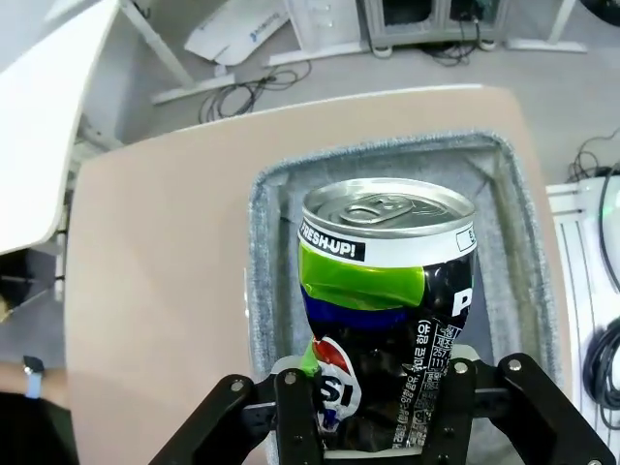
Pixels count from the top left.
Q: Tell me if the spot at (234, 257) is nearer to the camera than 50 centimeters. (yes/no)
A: yes
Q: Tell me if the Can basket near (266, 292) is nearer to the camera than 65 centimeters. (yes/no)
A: yes
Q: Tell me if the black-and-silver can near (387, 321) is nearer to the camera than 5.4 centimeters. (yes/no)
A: no
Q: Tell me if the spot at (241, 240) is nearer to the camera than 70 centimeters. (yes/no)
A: yes
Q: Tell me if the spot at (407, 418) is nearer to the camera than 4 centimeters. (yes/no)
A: no
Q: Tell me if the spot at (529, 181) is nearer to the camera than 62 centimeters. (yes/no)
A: yes
